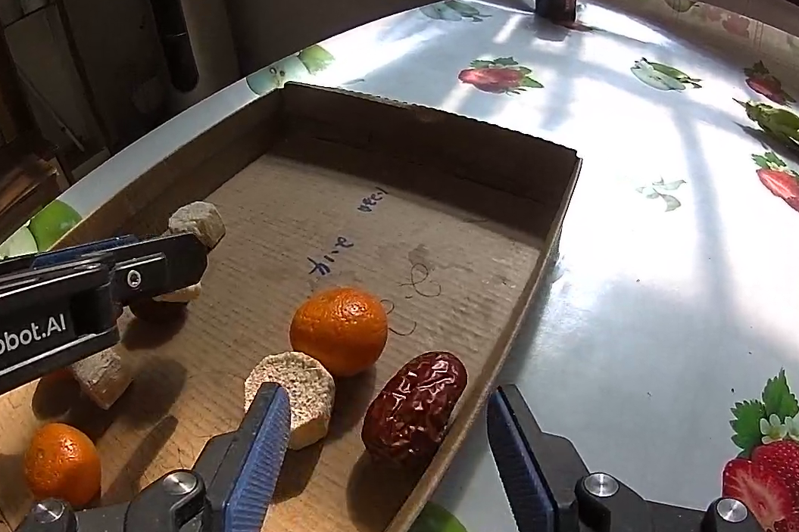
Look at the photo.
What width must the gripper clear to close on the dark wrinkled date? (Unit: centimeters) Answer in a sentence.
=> It measures about 2.3 centimeters.
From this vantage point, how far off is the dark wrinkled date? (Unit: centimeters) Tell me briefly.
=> About 13.8 centimeters from the camera.
